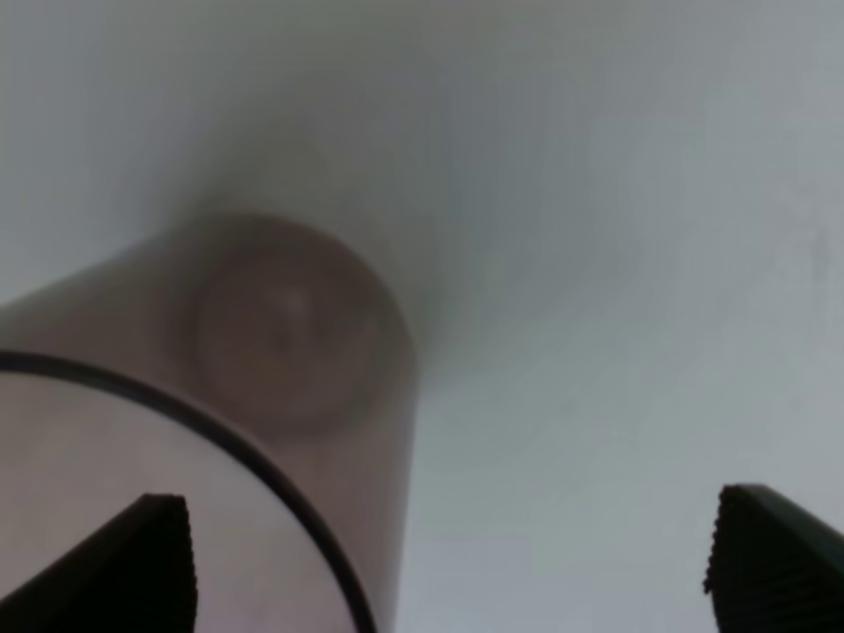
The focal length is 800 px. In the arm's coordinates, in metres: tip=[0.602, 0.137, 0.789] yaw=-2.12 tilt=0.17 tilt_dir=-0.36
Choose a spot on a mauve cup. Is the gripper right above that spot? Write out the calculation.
Mauve cup: pixel (241, 329)
Spot straight below the gripper: (451, 427)
Error right in the picture ≈ -0.041 m
Error up in the picture ≈ 0.021 m
Picture right, in the arm's axes = (cos(yaw), sin(yaw)) = (cos(-2.12), sin(-2.12)) = (-0.522, -0.853)
Picture up, in the arm's axes = (-sin(yaw), cos(yaw)) = (0.853, -0.522)
Move = error right · picture right + error up · picture up = -0.041 · (-0.522, -0.853) + 0.021 · (0.853, -0.522) = (0.039, 0.024) m
Goal = tip + move = (0.602, 0.137) + (0.039, 0.024) = (0.641, 0.161) m
Distance to move = √(0.039² + 0.024²) = 0.046 m
Lined up (within 0.02 m)? 0.046 ≥ 0.02, so no
